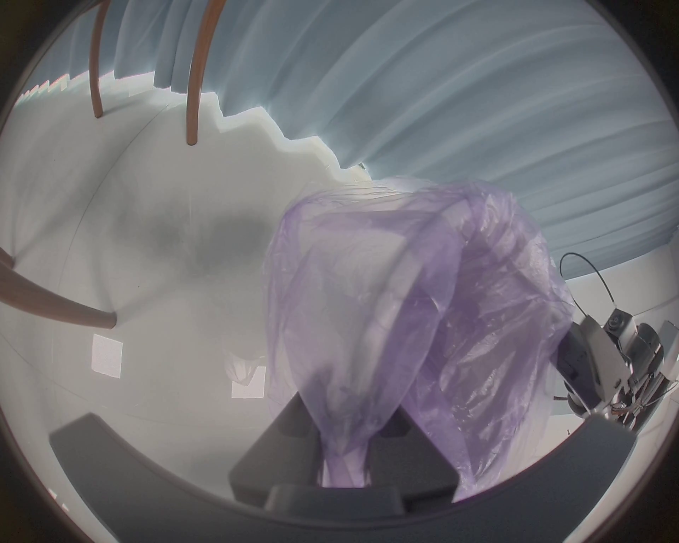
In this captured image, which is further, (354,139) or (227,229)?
(354,139)

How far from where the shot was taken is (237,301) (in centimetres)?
33.6

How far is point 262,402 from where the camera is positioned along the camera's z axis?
0.309m

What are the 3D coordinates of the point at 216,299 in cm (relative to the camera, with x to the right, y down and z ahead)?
(-23.5, 5.2, 31.1)

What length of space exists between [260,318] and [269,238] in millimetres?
182

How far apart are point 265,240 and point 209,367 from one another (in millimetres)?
288

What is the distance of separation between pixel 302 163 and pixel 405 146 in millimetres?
342

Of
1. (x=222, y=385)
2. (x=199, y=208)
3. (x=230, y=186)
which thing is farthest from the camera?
(x=230, y=186)

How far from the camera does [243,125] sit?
1.346 feet

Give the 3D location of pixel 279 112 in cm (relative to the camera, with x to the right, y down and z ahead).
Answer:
(-17.8, -47.2, 42.2)

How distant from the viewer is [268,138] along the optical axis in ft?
1.506

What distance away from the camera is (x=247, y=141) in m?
0.414

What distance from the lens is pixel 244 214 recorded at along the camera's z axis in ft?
1.244

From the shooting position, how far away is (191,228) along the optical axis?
0.993 feet

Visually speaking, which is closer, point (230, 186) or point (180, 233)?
point (180, 233)

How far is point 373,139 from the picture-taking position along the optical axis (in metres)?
0.456

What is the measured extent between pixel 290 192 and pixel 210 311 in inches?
14.04

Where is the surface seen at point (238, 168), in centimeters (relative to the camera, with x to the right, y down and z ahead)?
(-25.4, -26.2, 38.7)

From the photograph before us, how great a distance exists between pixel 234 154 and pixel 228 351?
46.9cm

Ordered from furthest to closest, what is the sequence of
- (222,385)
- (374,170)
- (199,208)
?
(374,170)
(199,208)
(222,385)

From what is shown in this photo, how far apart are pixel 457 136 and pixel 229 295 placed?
0.717 meters

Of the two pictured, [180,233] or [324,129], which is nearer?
[180,233]

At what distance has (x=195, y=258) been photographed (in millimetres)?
300
